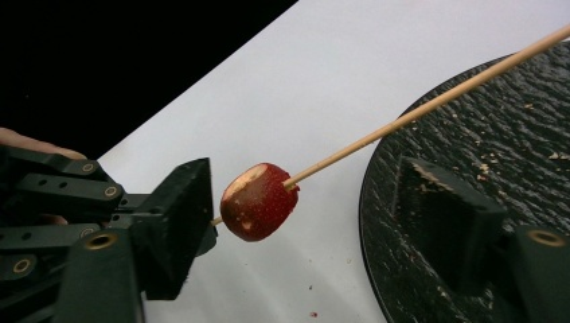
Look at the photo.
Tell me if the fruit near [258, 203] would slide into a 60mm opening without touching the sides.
yes
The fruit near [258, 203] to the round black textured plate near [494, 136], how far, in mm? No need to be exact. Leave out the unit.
145
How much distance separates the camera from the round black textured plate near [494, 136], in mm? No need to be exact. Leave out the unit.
163
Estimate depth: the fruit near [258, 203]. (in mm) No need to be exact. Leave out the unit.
99
